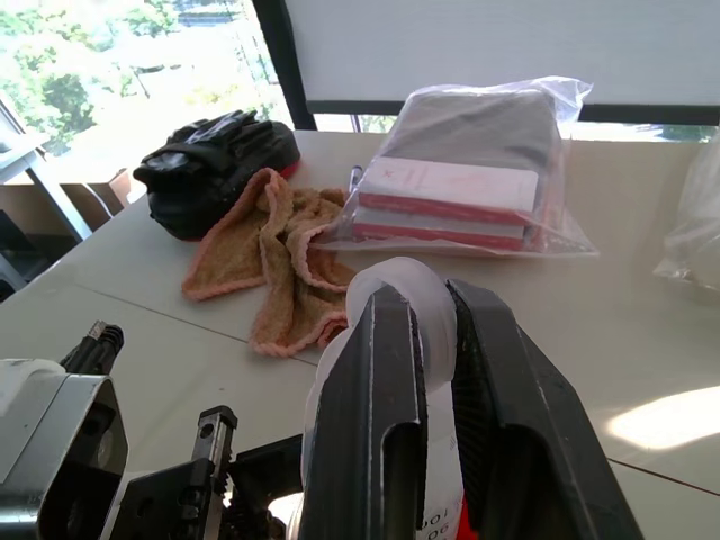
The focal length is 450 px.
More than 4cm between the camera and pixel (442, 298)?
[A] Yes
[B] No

[A] Yes

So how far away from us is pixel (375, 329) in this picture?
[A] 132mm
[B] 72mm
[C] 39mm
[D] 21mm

[B] 72mm

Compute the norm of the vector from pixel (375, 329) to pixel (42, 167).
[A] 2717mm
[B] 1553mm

[B] 1553mm

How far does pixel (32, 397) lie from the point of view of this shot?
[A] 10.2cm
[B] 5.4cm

[A] 10.2cm

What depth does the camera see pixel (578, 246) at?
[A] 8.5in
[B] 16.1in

[B] 16.1in

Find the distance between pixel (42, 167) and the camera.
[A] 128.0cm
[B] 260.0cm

[A] 128.0cm

